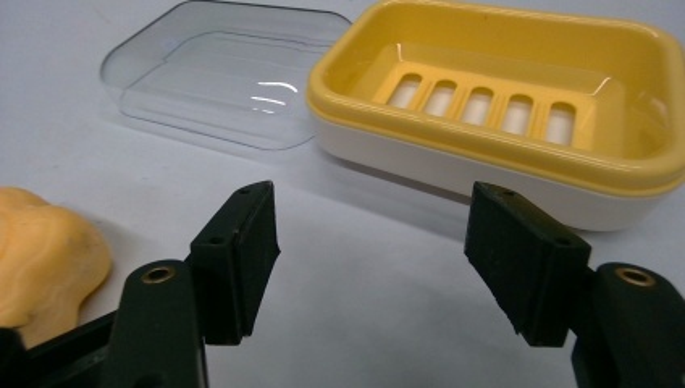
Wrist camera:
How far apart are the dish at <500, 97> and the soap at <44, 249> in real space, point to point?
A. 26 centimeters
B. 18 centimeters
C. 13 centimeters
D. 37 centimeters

B

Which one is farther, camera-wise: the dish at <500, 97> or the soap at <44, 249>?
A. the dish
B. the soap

A

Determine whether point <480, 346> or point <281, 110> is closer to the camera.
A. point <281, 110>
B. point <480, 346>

B

